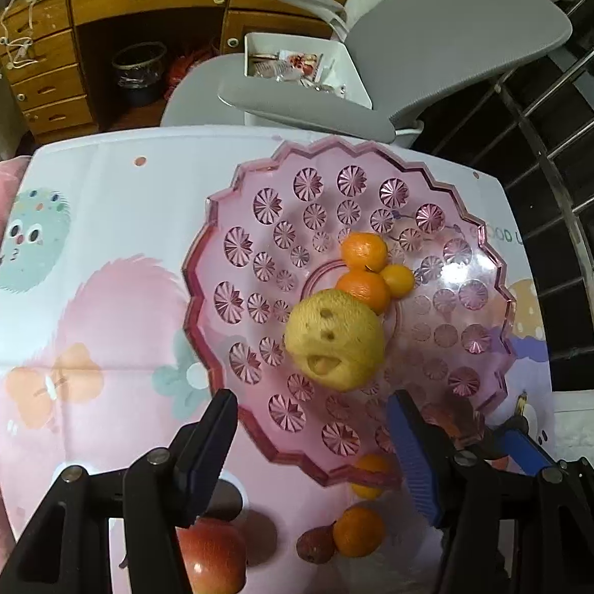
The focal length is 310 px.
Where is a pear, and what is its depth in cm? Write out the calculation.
Position in the image: (334, 345)
Endpoints: (291, 313), (379, 366)
Size in pixels = sqrt((379 - 291)**2 + (366 - 313)**2) = 103 px
Physical size ~ 7.0 cm
Distance from the camera = focal length * physical size / size in pixels = 310 * 7.0 / 103 = 21.1 cm
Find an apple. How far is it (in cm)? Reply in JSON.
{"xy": [211, 563], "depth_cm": 14.9}
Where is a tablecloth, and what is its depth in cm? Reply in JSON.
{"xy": [107, 227], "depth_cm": 23.8}
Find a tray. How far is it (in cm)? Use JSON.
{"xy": [259, 217], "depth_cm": 23.2}
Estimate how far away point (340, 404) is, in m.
0.23
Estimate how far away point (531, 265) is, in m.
0.48
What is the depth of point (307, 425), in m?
0.20
